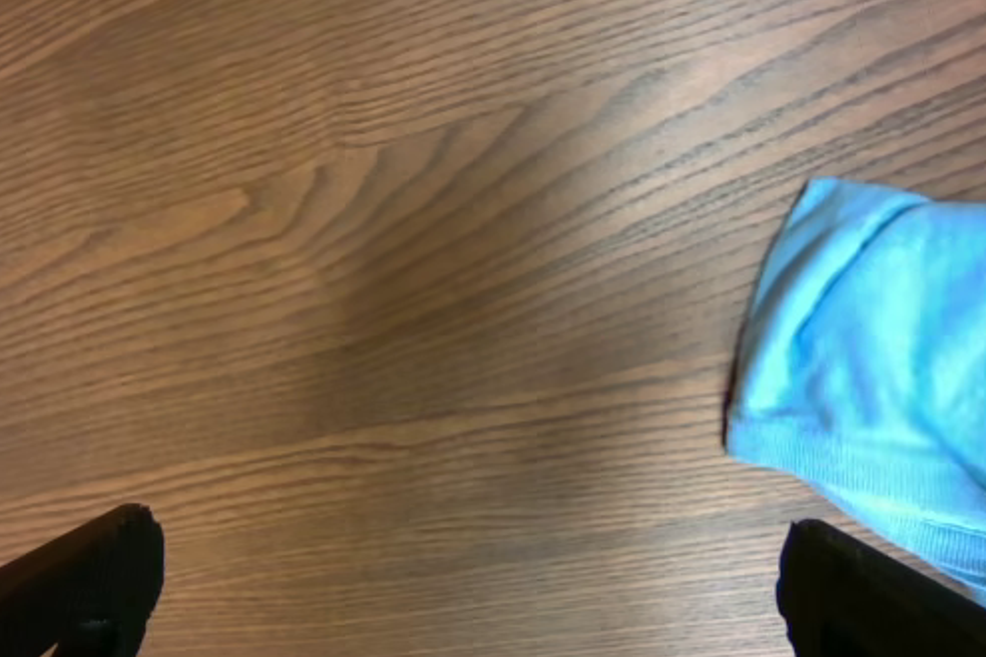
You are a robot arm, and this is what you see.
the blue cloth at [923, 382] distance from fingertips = 0.245 m
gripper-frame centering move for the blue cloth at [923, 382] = right: 0.181 m, then down: 0.067 m
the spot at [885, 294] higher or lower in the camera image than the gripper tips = higher
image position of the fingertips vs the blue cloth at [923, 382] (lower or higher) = lower
